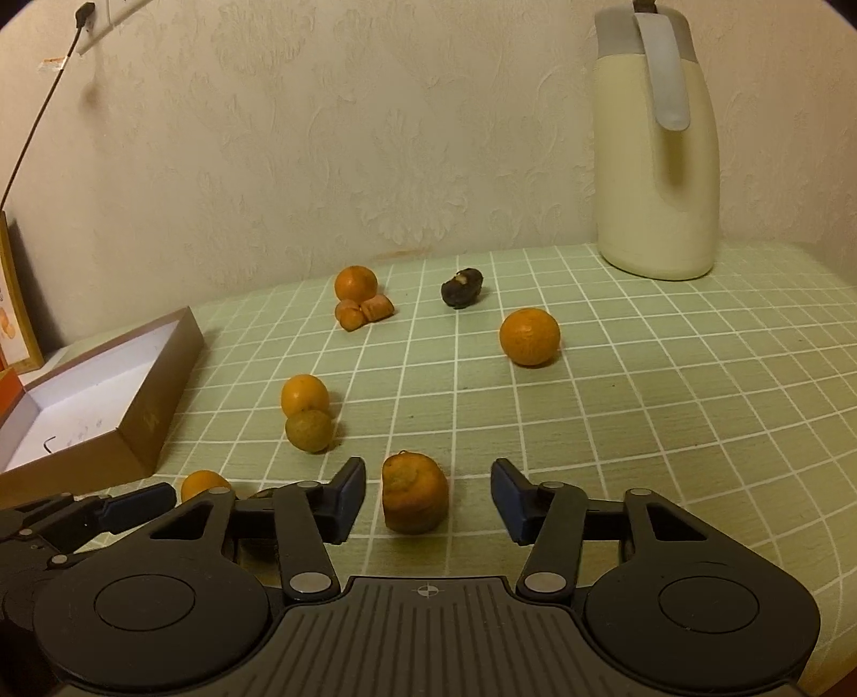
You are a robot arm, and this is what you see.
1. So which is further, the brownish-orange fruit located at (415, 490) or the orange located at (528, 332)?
orange
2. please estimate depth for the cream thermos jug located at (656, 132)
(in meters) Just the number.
0.249
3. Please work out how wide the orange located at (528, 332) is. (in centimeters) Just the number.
4.0
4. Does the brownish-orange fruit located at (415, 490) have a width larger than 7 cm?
no
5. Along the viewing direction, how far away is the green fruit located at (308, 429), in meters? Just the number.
0.220
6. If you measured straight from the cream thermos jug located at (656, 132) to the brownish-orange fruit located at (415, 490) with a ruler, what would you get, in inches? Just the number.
12.9
